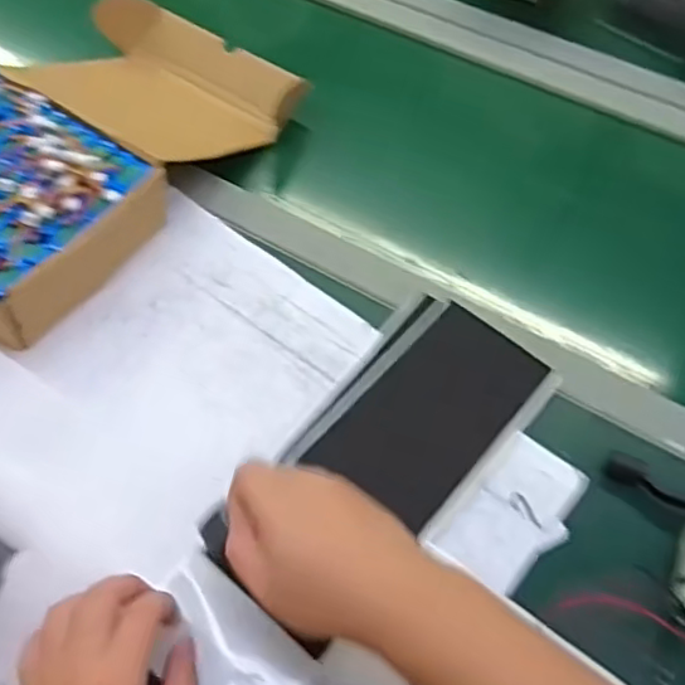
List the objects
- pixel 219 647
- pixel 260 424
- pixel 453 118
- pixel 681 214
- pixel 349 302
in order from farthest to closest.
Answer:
1. pixel 453 118
2. pixel 681 214
3. pixel 349 302
4. pixel 260 424
5. pixel 219 647

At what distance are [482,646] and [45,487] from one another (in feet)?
1.00

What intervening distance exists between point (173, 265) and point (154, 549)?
0.24 metres

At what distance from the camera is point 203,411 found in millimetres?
554

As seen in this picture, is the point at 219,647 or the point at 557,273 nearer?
the point at 219,647

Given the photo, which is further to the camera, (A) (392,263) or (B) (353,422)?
(A) (392,263)

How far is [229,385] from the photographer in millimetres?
569

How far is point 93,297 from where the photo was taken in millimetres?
596

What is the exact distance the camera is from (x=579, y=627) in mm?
497

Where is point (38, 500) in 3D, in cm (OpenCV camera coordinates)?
(-21.0, 10.8, 50.0)

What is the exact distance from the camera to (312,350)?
590mm

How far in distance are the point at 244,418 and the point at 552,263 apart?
1.01 m

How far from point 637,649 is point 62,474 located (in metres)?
0.40

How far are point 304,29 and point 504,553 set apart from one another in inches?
44.13

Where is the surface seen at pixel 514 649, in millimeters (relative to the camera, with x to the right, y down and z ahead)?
(81, 147, 370)

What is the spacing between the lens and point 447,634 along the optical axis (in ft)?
1.25

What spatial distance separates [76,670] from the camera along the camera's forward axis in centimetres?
39.3

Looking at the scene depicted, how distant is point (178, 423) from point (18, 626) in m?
0.17

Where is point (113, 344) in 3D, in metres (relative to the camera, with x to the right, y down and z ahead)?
(-0.182, 0.001, 0.577)

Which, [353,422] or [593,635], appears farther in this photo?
[353,422]

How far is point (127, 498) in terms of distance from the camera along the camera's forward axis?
0.51 meters

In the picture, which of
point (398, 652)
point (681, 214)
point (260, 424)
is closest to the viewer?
point (398, 652)

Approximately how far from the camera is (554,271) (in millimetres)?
1438
